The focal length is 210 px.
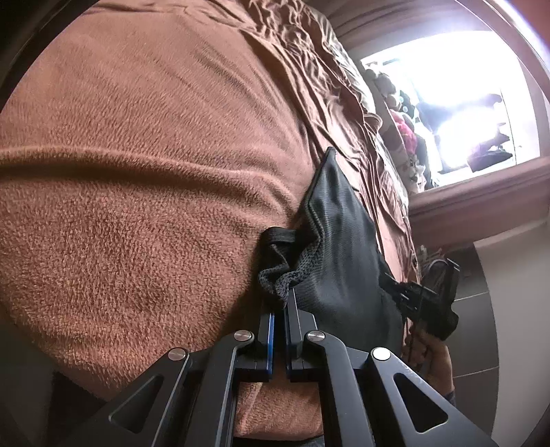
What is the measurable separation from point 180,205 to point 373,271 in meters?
0.282

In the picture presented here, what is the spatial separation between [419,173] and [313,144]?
5.516 ft

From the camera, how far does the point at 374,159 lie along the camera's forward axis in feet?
1.891

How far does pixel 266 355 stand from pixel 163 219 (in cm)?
6.9

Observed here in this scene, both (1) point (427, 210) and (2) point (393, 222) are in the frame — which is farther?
(1) point (427, 210)

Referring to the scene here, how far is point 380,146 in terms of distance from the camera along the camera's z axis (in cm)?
106.1

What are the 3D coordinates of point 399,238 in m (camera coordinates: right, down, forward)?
(0.445, 0.001, 0.669)

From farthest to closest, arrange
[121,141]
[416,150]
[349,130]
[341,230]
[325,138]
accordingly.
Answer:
1. [416,150]
2. [349,130]
3. [325,138]
4. [341,230]
5. [121,141]

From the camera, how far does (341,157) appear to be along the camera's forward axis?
0.368 m

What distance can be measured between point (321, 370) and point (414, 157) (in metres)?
1.862

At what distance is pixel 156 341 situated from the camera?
65mm

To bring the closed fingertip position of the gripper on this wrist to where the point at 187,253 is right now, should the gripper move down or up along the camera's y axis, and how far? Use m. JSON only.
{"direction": "up", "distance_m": 0.028}

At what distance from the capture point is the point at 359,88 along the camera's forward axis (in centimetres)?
71.5

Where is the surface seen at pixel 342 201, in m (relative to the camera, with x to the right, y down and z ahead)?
(0.080, -0.045, 0.243)

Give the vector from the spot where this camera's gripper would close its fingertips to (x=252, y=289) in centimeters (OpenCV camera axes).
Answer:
(-1.3, -0.6, -1.5)

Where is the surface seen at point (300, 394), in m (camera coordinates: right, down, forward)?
(0.018, 0.111, 0.120)

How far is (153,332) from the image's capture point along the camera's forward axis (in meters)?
0.066

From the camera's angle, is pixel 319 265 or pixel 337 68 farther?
pixel 337 68

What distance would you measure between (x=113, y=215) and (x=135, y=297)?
0.032 meters

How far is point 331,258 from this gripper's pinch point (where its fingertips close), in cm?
7.9

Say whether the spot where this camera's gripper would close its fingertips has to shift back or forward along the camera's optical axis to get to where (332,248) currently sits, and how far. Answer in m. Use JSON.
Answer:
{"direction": "forward", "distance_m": 0.067}

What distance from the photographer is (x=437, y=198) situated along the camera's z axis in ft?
4.276

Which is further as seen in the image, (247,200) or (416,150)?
(416,150)

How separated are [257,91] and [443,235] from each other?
198.8 cm

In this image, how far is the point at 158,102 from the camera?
0.087 meters

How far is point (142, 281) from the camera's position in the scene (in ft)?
0.224

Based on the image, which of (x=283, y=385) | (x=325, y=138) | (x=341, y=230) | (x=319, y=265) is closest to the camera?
(x=283, y=385)
